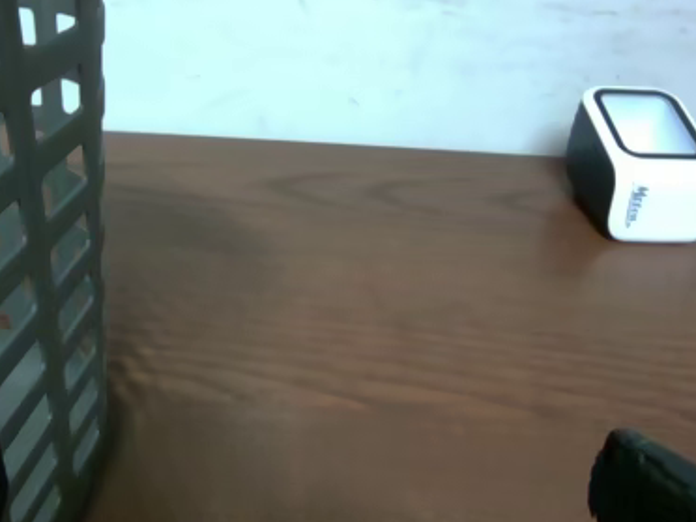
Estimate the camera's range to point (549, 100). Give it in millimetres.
597 mm
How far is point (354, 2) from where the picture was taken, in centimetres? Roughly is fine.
54 cm
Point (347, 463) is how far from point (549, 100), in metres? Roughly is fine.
0.44 m
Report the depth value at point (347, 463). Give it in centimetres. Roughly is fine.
30 cm
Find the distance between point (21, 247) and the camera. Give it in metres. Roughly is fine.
0.15 m
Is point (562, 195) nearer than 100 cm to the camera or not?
Yes
